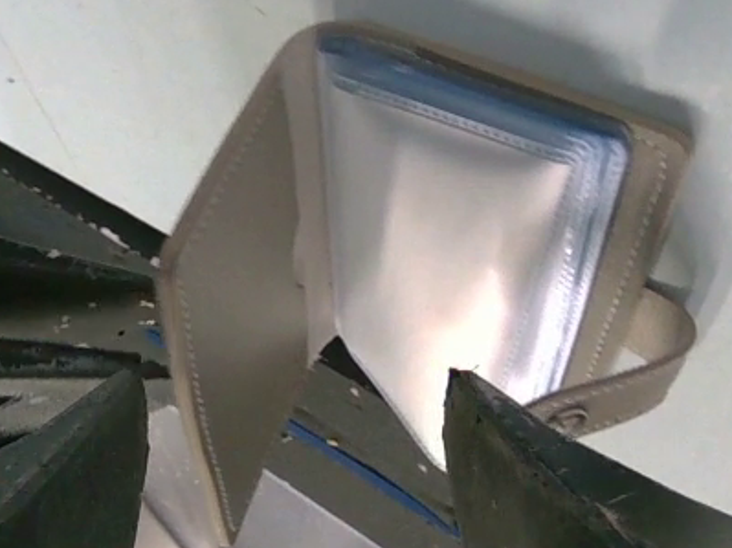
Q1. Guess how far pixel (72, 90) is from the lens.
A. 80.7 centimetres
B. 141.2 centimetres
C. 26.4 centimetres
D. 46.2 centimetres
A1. C.

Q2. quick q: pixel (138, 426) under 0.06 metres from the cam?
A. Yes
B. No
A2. B.

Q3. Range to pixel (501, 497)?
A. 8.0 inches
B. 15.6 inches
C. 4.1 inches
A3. C.

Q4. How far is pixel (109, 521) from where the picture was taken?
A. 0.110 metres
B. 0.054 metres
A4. A.

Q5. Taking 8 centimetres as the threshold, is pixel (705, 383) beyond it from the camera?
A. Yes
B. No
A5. A.

